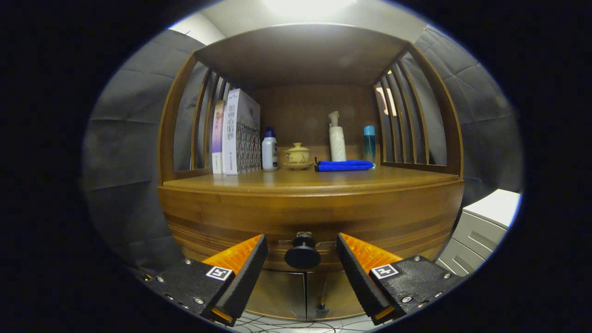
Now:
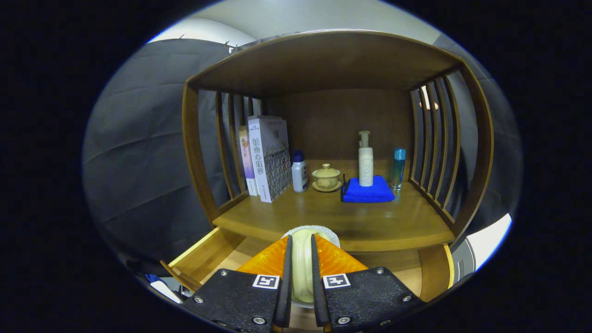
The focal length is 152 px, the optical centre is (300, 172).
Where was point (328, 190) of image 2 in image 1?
[300, 167]
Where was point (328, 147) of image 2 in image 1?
[300, 136]
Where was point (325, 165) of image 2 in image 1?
[297, 144]
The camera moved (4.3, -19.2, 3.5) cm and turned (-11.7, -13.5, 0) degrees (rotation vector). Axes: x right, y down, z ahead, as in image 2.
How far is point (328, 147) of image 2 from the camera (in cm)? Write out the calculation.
Same point in image 1: (300, 136)
Lens distortion: too large to triangulate
Depth ≈ 51.0 cm
